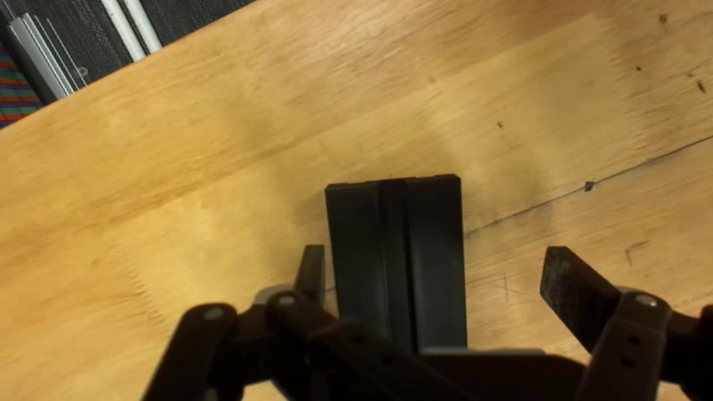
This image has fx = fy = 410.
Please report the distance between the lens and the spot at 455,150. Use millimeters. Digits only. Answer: 196
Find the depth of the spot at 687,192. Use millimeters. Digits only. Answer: 198
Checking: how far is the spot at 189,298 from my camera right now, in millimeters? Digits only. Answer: 221
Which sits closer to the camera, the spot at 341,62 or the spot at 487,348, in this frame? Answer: spot at 341,62
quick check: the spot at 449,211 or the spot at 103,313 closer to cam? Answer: spot at 449,211
